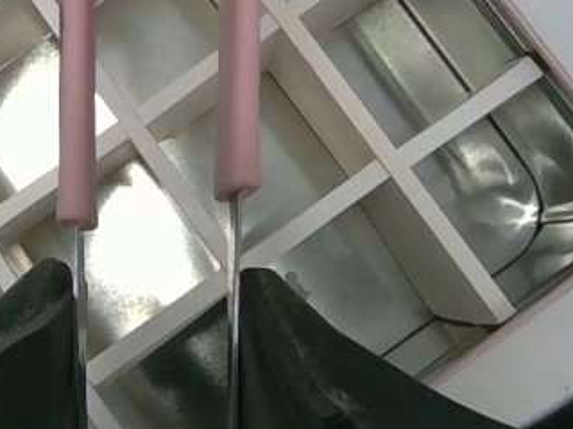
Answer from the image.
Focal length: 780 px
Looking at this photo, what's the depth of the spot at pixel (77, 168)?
121 mm.
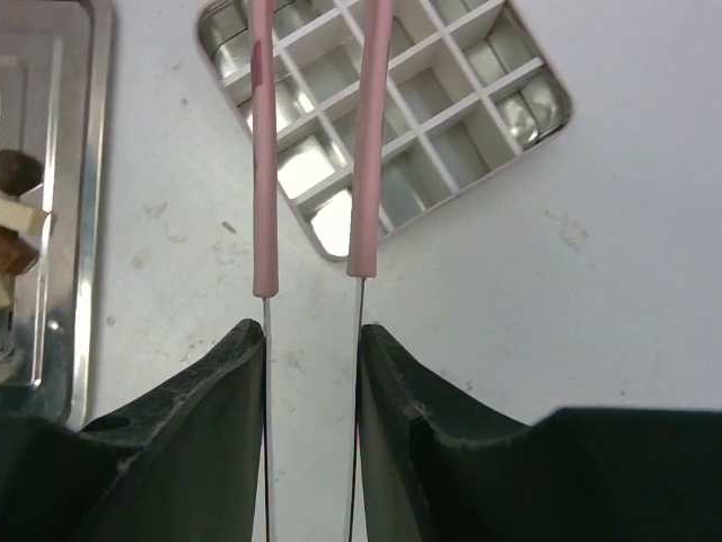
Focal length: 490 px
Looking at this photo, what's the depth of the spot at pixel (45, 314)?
337 mm.
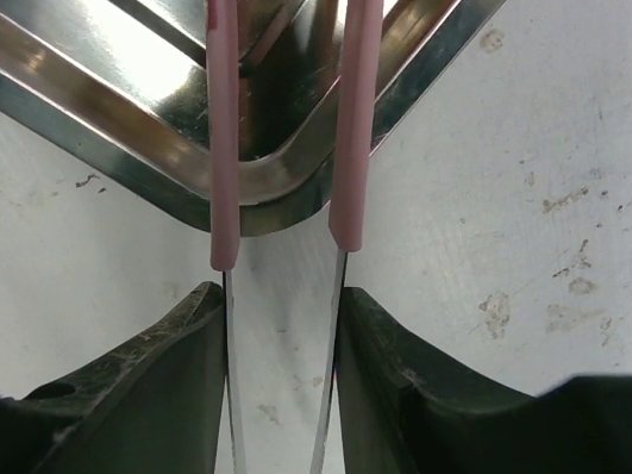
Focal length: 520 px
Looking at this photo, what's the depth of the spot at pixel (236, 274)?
183 mm.
